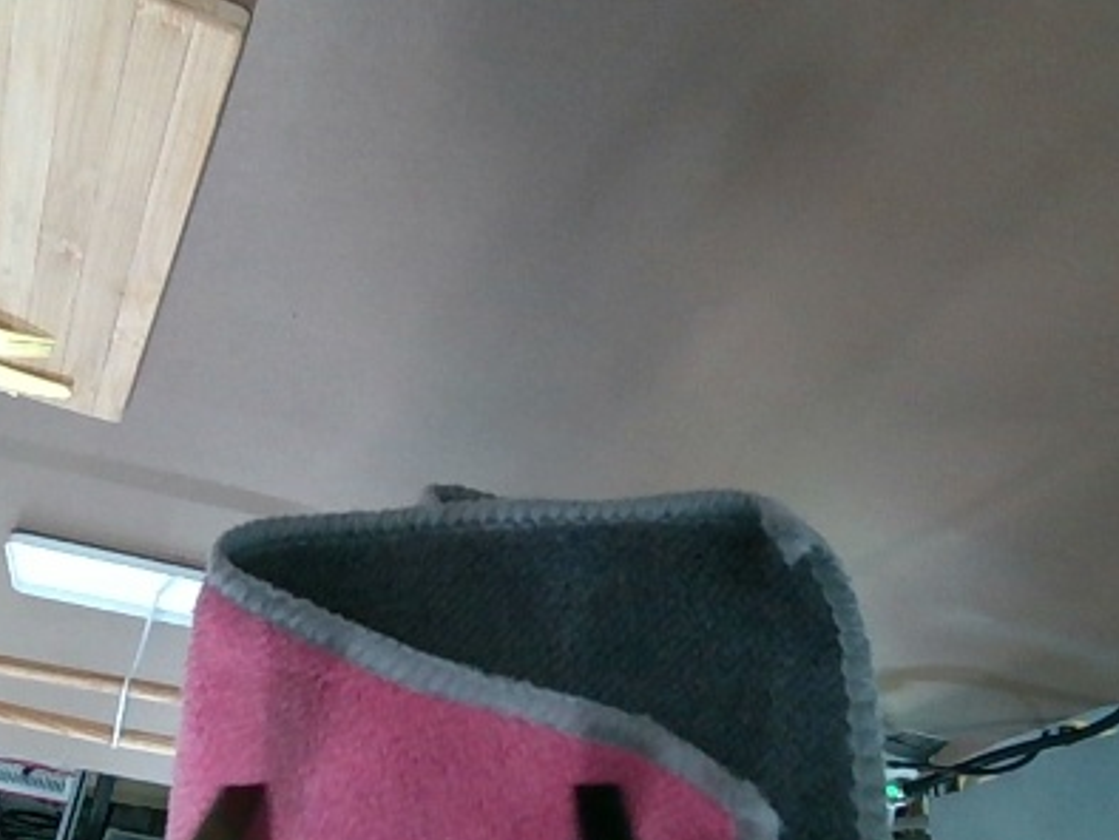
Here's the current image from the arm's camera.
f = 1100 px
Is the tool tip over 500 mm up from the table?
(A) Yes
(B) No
(B) No
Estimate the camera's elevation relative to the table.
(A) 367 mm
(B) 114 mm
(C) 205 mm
(A) 367 mm
